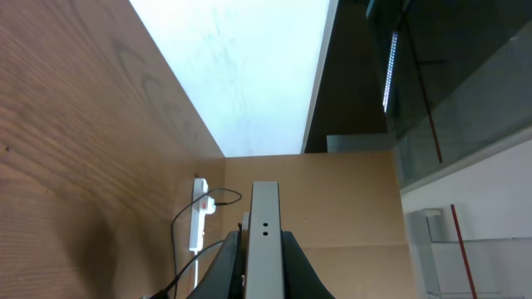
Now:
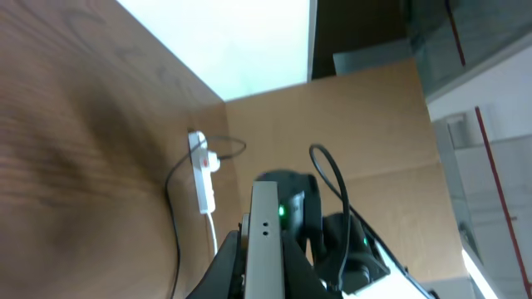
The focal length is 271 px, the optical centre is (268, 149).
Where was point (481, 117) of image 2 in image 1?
[456, 215]
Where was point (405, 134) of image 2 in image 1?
[378, 214]
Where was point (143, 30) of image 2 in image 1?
[182, 93]
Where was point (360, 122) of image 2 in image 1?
[341, 197]
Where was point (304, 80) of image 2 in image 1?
[298, 152]
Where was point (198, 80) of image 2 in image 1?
[209, 136]
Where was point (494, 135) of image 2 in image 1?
[467, 234]
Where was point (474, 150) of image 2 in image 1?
[449, 246]
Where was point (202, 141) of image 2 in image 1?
[204, 187]
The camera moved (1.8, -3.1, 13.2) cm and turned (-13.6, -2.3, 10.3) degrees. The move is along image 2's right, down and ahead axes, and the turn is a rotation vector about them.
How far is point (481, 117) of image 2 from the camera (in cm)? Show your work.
In image 1: (456, 215)
Lens distortion: small
Without the rotation = (456, 215) rotated by (13.6, 2.3, -10.3) degrees = (473, 115)
Disparity in x = 473 − 481 = -8 px, too small to triangulate
Depth by eye ≈ 256.9 cm
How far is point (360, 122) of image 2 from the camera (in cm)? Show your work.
In image 1: (341, 197)
Lens distortion: small
Without the rotation = (341, 197) rotated by (13.6, 2.3, -10.3) degrees = (354, 118)
Disparity in x = 354 − 360 = -6 px, too small to triangulate
Depth by eye ≈ 103.0 cm
